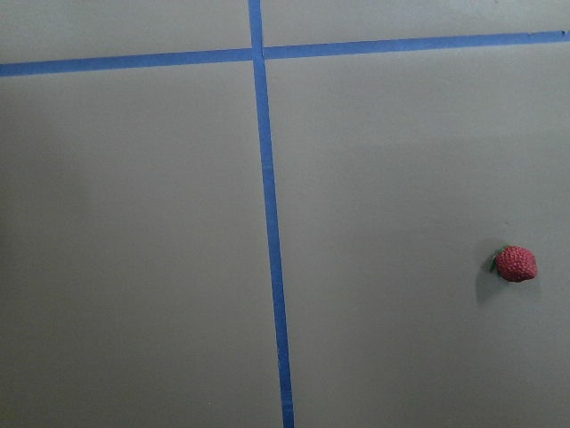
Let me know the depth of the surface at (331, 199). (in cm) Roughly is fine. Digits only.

35

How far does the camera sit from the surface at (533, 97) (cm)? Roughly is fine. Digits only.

36

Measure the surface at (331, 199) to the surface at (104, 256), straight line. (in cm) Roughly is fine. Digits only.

20

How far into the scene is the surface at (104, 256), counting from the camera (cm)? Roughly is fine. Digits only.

34

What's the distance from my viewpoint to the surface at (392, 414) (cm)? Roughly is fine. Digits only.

37

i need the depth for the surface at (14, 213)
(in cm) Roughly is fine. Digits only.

34

